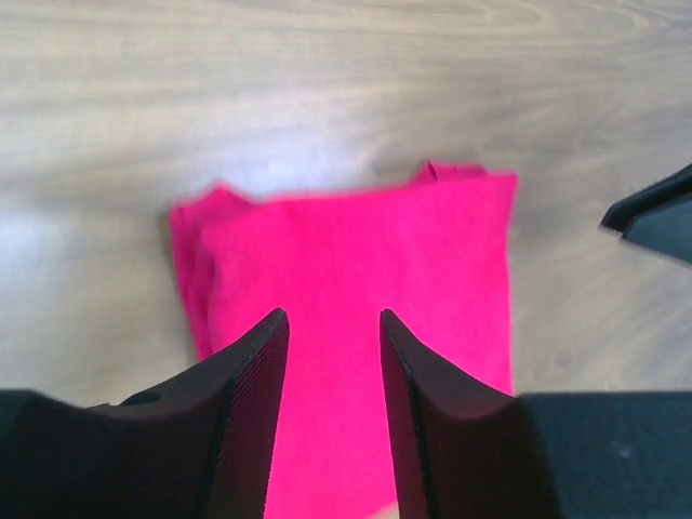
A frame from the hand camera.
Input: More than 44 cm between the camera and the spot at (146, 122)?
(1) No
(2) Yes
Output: 1
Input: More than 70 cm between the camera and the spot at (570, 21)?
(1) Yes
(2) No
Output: 2
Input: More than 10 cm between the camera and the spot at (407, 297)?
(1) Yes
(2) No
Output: 1
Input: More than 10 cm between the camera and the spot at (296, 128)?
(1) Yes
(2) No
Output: 1
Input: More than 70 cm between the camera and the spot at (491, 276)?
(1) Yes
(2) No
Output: 2
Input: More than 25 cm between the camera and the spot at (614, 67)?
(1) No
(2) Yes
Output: 2
